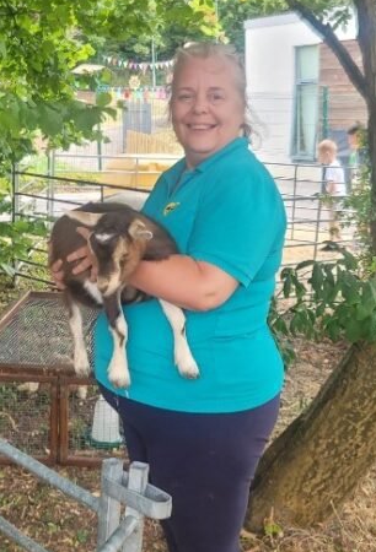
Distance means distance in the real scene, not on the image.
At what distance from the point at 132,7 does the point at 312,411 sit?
3939 millimetres

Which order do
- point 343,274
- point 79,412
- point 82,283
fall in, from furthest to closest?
point 79,412 → point 343,274 → point 82,283

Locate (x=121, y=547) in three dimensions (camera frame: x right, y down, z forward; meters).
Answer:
(-0.11, 0.46, 1.23)

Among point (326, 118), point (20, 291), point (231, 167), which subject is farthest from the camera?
point (326, 118)

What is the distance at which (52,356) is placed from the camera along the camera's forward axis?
4.23 metres

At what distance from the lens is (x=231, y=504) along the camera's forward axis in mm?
2003

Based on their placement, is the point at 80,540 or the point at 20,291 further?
the point at 20,291

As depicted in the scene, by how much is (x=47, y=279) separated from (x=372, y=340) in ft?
17.7

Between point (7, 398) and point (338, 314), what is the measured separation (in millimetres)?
2297

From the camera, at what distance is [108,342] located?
210cm

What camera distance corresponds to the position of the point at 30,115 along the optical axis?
7.93 feet

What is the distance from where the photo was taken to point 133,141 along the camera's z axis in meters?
22.2

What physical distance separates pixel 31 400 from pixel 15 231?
5.38 ft

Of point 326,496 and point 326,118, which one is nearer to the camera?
point 326,496

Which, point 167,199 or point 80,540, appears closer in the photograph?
point 167,199

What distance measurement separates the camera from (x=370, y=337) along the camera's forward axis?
279 cm

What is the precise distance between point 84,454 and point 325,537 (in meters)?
1.40

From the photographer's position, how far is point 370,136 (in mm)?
5557

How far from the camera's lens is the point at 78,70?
6.70 metres

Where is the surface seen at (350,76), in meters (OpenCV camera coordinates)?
(1.21, -1.48, 5.68)

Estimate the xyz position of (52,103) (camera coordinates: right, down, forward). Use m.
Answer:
(-0.48, -0.60, 2.64)

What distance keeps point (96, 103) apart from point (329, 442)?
1.72 metres

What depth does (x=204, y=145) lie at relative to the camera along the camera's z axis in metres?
1.99
